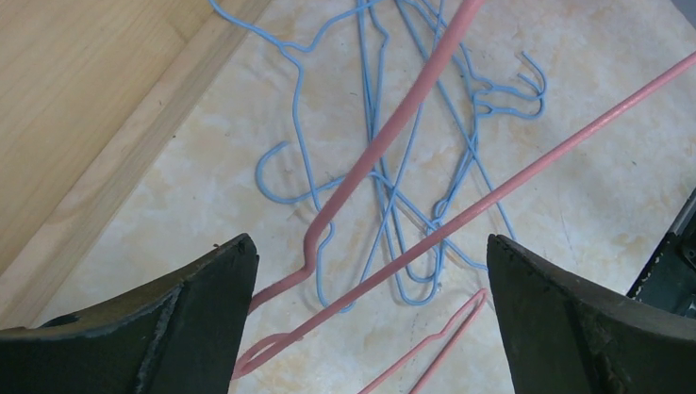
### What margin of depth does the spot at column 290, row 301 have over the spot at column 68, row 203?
About 7.0 centimetres.

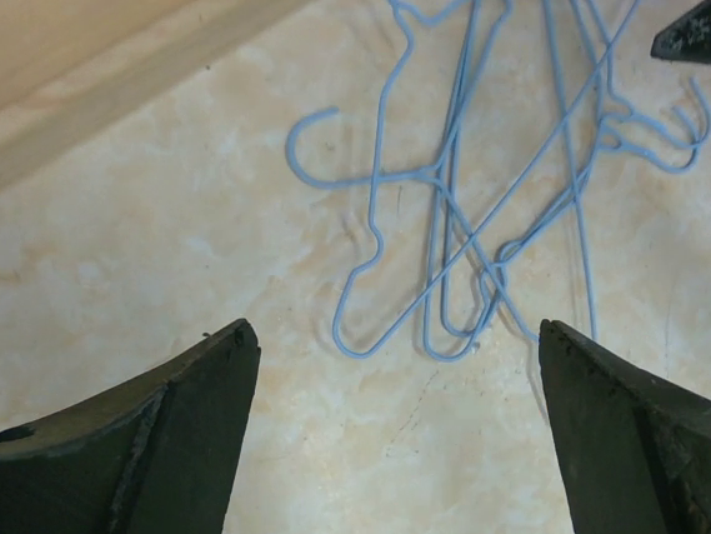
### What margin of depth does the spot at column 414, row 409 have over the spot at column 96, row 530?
About 30.4 centimetres.

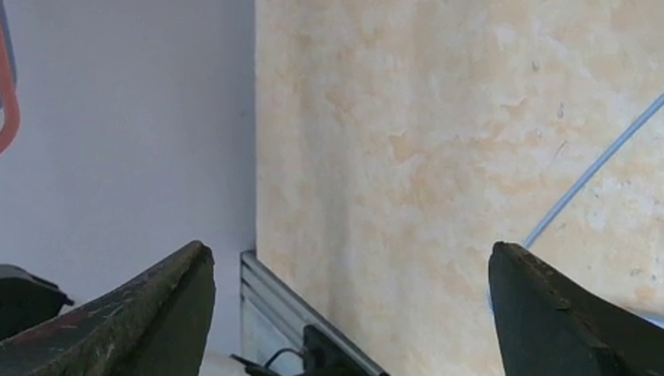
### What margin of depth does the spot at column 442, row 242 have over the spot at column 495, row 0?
About 9.6 centimetres.

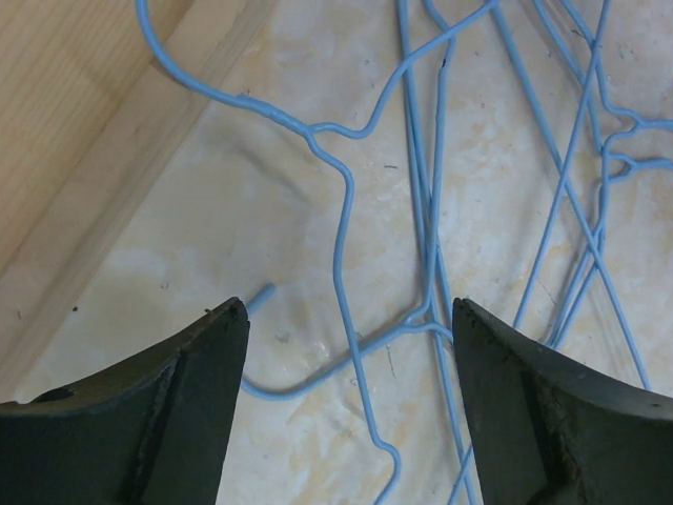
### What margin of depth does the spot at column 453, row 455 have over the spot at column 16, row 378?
About 5.7 centimetres.

